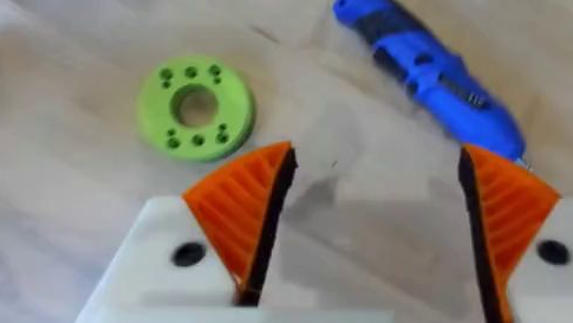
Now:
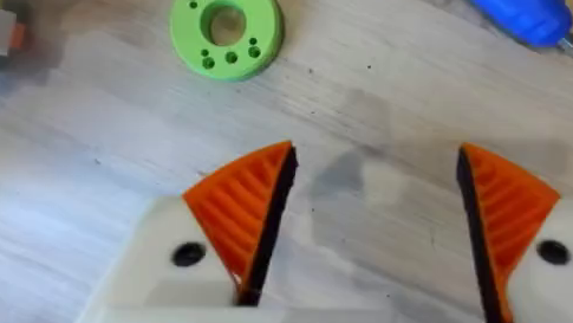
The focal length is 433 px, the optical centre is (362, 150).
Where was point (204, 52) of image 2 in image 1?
[171, 132]
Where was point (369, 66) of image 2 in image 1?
[334, 162]
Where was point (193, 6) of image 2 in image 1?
[165, 86]
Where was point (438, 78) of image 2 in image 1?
[399, 183]
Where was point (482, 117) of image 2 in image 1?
[437, 225]
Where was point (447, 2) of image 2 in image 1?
[413, 113]
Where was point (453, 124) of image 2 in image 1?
[409, 229]
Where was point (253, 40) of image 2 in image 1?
[223, 126]
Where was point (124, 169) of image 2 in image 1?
[60, 244]
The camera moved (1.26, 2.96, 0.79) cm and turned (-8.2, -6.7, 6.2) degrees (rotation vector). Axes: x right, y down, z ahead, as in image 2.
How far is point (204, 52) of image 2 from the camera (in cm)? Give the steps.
Match in image 1: (171, 132)
Lens distortion: small
Without the rotation = (171, 132) rotated by (8.2, 6.7, -6.2) degrees = (223, 89)
Shift in y = 89 - 52 = 37 px
Pixels from centre = 89 - 150 = -61 px
Depth = (focal length · move down - pixels from centre · move ahead) / shift = (433 · 2.96 - (-61) · 0.79) / 37 = (1281.68 - (-48.19)) / 37 = 1329.87 / 37 = 35.9 cm
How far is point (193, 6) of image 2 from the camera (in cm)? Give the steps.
Match in image 1: (165, 86)
Lens distortion: small
Without the rotation = (165, 86) rotated by (8.2, 6.7, -6.2) degrees = (210, 44)
Shift in y = 44 - 6 = 38 px
Pixels from centre = 44 - 150 = -106 px
Depth = (focal length · move down - pixels from centre · move ahead) / shift = (433 · 2.96 - (-106) · 0.79) / 38 = (1281.68 - (-83.74)) / 38 = 1365.42 / 38 = 35.9 cm
